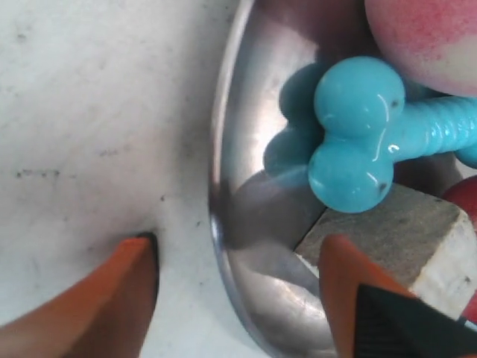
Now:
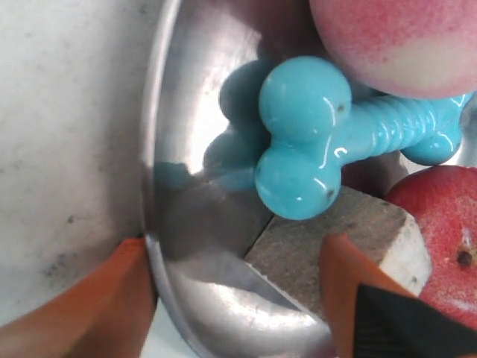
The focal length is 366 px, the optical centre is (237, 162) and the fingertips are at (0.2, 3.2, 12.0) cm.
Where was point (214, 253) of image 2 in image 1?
[267, 244]
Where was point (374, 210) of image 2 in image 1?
[426, 206]
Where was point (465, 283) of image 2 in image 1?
out of view
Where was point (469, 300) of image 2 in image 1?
out of view
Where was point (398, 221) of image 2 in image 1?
[451, 216]
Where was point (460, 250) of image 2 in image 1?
out of view
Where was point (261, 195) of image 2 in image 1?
[314, 187]
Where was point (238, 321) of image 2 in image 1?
[289, 312]
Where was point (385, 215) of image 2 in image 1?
[438, 211]
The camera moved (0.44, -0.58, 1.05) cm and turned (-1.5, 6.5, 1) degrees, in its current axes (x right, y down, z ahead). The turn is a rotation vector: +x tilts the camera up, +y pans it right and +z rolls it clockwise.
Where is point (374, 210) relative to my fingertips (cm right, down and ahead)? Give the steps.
Same point in image 1: (426, 206)
Lens distortion: small
Without the rotation = (426, 206) rotated by (1.5, -6.5, -1) degrees = (376, 192)
Disparity in y = 192 − 210 = -18 px
Pixels from centre = 192 − 162 = 30 px
Depth = (focal length × move down − pixels from centre × move ahead) ÷ disparity = (366 × (-0.58) − 30 × 1.05) ÷ (-18) = (-212.28 − 31.5) ÷ (-18) = -243.78 ÷ (-18) = 13.5 cm
Right of the camera = (x − centre x) × depth ÷ focal length = (374 − 237) × 13.5 ÷ 366 = 5.1 cm
Down from the camera = (y − centre y) × depth ÷ focal length = (210 − 162) × 13.5 ÷ 366 = 1.8 cm
Offset = (right, down, depth) − fingertips = (5.1, 1.8, 13.5) − (0.2, 3.2, 12.0) = (4.9, -1.4, 1.5) cm
Between the fingers? no
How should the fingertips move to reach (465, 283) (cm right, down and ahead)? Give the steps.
Same point in image 1: out of view, so can't triangulate
Estimated depth ≈ 14.9 cm
Right of the camera ≈ 9.2 cm
Down from the camera ≈ 4.8 cm
Offset = (right, down, depth) − fingertips = (9.2, 4.8, 14.9) − (0.2, 3.2, 12.0) = (9.0, 1.6, 2.9) cm
Between the fingers? no
